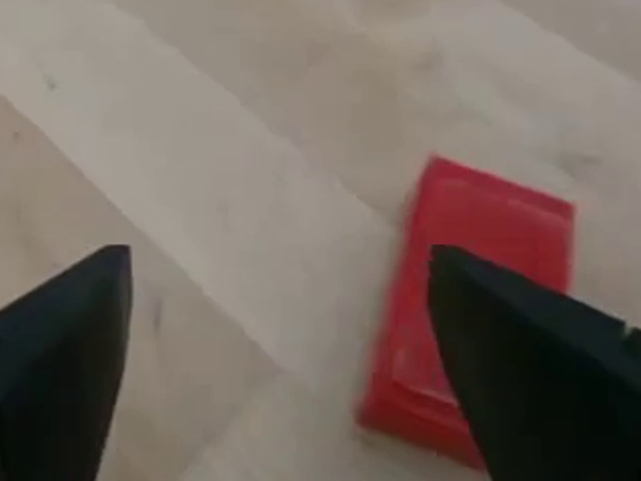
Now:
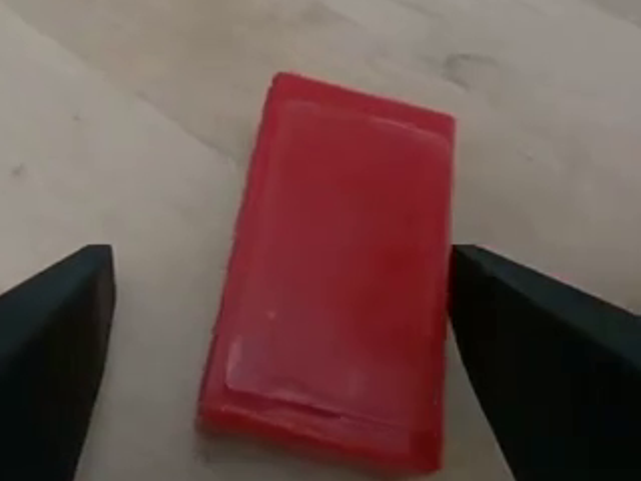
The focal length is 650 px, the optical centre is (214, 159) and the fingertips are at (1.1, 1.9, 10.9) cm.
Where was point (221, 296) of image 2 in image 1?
[381, 320]
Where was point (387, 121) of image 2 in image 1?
[520, 202]
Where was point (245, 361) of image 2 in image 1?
[406, 366]
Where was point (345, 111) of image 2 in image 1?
[486, 191]
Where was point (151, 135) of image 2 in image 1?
[328, 196]
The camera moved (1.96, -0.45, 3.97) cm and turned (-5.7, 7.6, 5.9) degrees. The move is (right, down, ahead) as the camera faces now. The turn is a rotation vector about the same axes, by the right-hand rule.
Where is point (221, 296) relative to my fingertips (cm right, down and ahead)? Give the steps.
In image 1: (381, 320)
Lens distortion: small
With the camera's turn undone = (381, 320) rotated by (5.7, -7.6, -5.9) degrees = (301, 237)
Parallax in x = 301 - 221 = 80 px
Pixels from centre = 301 - 214 = 87 px
Depth = (focal length * move right - pixels from centre * move ahead) / parallax = (650 * 1.96 - 87 * 3.97) / 80 = (1274 - 345.39) / 80 = 928.61 / 80 = 11.6 cm
Right of the camera = (x - centre x) * depth / focal length = (221 - 214) * 11.6 / 650 = 0.1 cm
Down from the camera = (y - centre y) * depth / focal length = (296 - 159) * 11.6 / 650 = 2.4 cm
Offset = (right, down, depth) - fingertips = (0.1, 2.4, 11.6) - (1.1, 1.9, 10.9) = (-1.0, 0.5, 0.7) cm
If I closed now, would that point be between the fingertips? yes
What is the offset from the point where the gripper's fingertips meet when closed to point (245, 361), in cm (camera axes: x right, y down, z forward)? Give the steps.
In image 1: (406, 366)
Lens distortion: small
With the camera's turn undone = (406, 366) rotated by (5.7, -7.6, -5.9) degrees = (328, 276)
Parallax in y = 276 - 361 = -85 px
Pixels from centre = 276 - 159 = 117 px
Depth = (focal length * move down - pixels from centre * move ahead) / parallax = (650 * (-0.45) - 117 * 3.97) / (-85) = (-292.5 - 464.49) / (-85) = -756.99 / (-85) = 8.9 cm
Right of the camera = (x - centre x) * depth / focal length = (245 - 214) * 8.9 / 650 = 0.4 cm
Down from the camera = (y - centre y) * depth / focal length = (361 - 159) * 8.9 / 650 = 2.8 cm
Offset = (right, down, depth) - fingertips = (0.4, 2.8, 8.9) - (1.1, 1.9, 10.9) = (-0.7, 0.9, -2.0) cm
If I closed now, would that point be between the fingertips? yes
